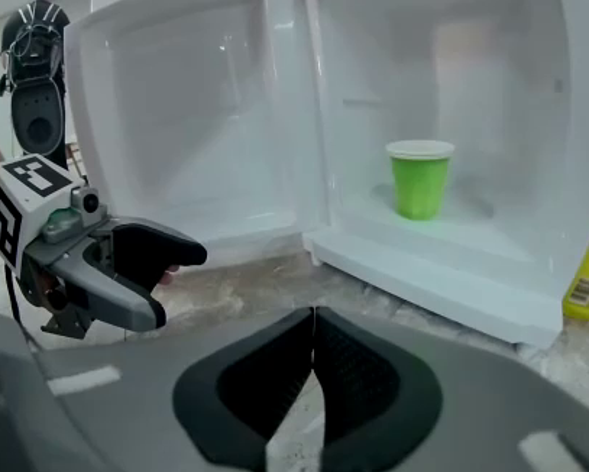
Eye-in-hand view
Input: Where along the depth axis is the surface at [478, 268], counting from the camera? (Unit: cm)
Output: Depth: 16.9 centimeters.
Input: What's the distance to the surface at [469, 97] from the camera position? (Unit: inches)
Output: 7.9 inches, roughly.
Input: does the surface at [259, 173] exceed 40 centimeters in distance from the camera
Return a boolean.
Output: false
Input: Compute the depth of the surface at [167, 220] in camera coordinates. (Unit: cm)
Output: It's about 30.2 centimeters away.
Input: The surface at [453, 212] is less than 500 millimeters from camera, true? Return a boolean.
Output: true
